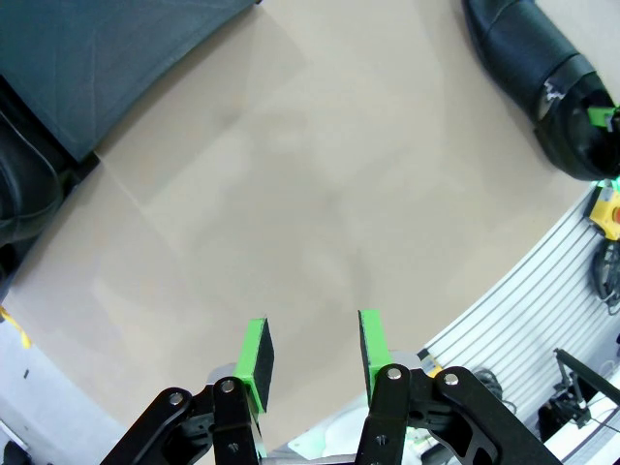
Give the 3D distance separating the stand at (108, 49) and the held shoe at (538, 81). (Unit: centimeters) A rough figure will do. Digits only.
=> 39
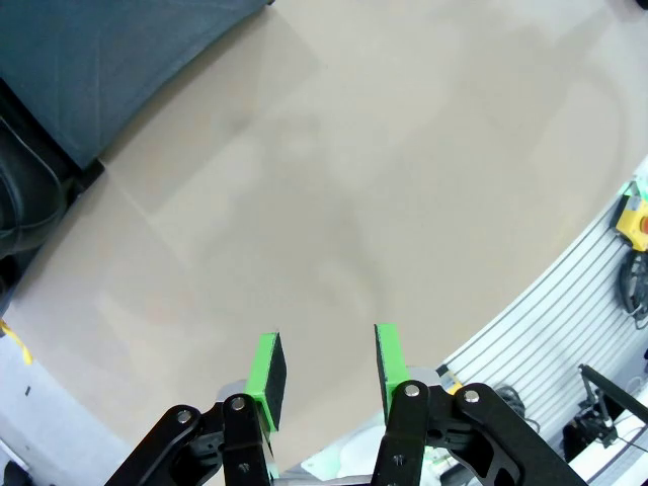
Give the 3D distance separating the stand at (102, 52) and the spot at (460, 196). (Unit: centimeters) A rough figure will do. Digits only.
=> 35
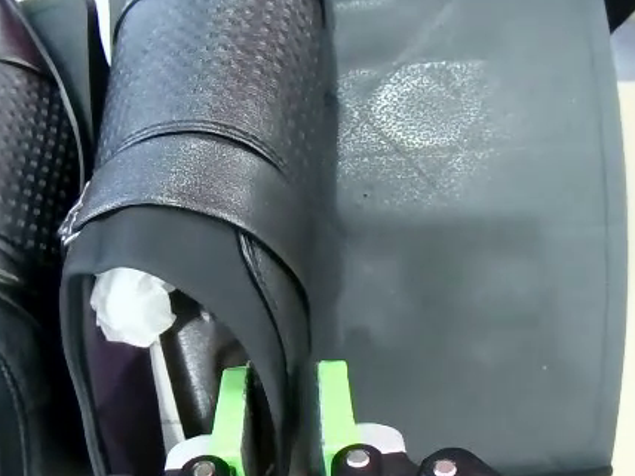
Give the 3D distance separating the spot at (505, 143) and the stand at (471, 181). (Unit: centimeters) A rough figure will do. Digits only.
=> 2
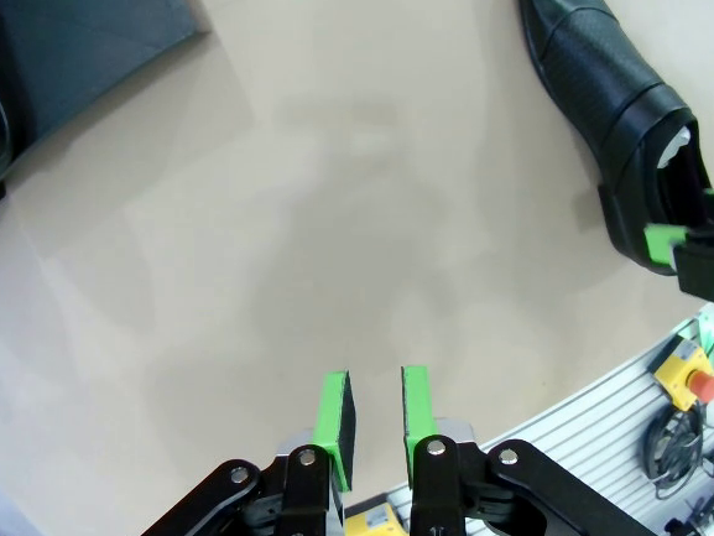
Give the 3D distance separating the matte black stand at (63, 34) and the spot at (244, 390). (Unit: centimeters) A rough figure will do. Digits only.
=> 30
